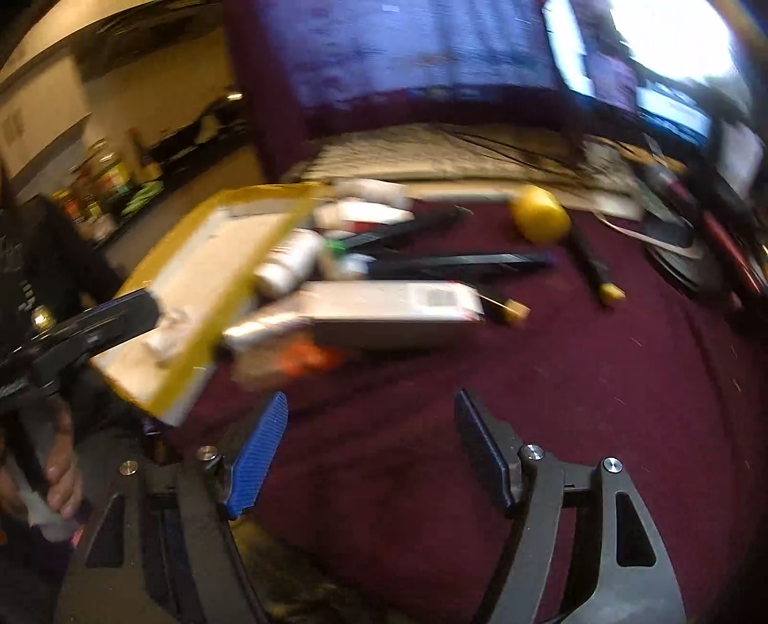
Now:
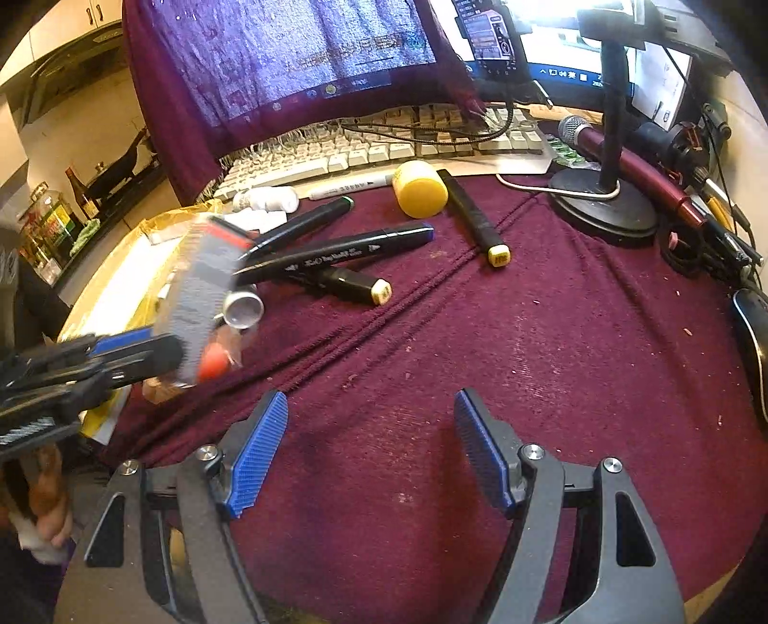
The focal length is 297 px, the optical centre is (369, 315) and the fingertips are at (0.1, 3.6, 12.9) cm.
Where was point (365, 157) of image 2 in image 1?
[471, 168]
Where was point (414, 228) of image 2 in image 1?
[538, 254]
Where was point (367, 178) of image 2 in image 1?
[480, 191]
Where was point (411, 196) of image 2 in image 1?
[534, 221]
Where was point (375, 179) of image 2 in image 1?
[490, 195]
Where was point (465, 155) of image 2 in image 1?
[567, 186]
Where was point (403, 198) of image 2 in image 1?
[525, 222]
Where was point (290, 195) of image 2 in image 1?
[396, 192]
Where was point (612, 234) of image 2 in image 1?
[690, 289]
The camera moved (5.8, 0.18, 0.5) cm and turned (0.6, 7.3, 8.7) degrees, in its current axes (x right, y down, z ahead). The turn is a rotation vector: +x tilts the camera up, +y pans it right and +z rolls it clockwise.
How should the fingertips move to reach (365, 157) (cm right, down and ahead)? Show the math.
Same point in image 1: (471, 168)
Lens distortion: too large to triangulate
Depth by eye ≈ 29.3 cm
Right of the camera ≈ -0.5 cm
Down from the camera ≈ -17.4 cm
From the fingertips = (right, down, depth) − fingertips = (-0.5, -17.4, 29.3) − (0.1, 3.6, 12.9) = (-0.6, -21.0, 16.4) cm
Between the fingers? no
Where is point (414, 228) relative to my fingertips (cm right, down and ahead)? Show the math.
Same point in image 1: (538, 254)
Lens distortion: too large to triangulate
Depth by eye ≈ 19.7 cm
Right of the camera ≈ 3.1 cm
Down from the camera ≈ -6.0 cm
From the fingertips = (right, down, depth) − fingertips = (3.1, -6.0, 19.7) − (0.1, 3.6, 12.9) = (3.0, -9.6, 6.8) cm
Between the fingers? no
